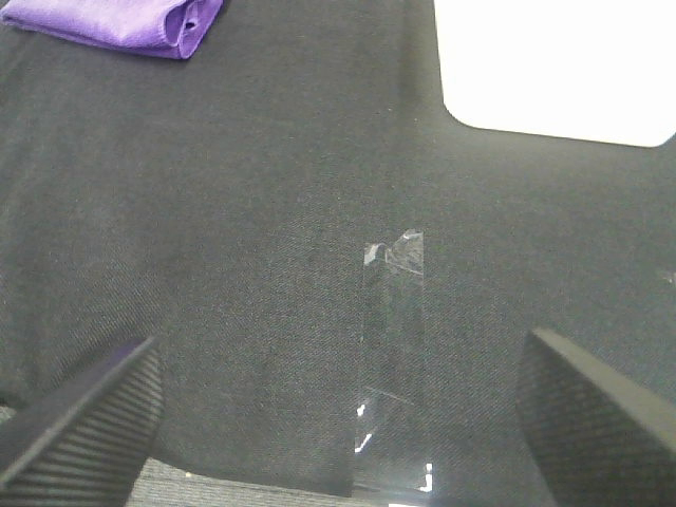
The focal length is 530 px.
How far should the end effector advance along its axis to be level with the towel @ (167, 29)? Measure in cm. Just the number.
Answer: 41.5
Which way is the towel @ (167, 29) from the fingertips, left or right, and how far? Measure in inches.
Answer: left 5.7
